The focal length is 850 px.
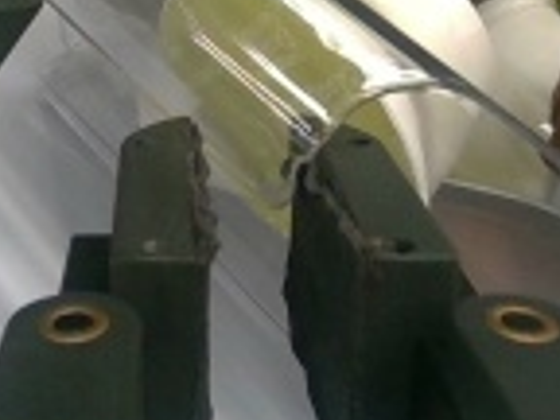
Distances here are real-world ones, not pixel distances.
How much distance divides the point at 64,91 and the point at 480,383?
0.561 feet

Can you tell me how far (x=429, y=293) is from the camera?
74 mm

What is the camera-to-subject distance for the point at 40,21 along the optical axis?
0.23 metres

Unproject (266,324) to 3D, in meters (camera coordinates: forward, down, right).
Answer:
(0.188, 0.025, -0.004)

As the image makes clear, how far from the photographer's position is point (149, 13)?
104mm

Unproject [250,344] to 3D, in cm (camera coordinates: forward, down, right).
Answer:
(18.6, 2.9, -0.7)

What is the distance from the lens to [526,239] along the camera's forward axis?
9.2 centimetres

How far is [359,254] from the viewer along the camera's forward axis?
7.5 centimetres

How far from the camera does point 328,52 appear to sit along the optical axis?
0.09 meters

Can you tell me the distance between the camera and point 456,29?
0.10 metres

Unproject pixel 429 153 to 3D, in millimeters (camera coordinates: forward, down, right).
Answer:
(94, -6, 16)

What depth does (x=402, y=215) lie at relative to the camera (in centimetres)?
8.0

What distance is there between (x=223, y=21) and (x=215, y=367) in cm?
10.2

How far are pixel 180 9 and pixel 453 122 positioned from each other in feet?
0.11

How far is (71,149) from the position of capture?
20.7 centimetres
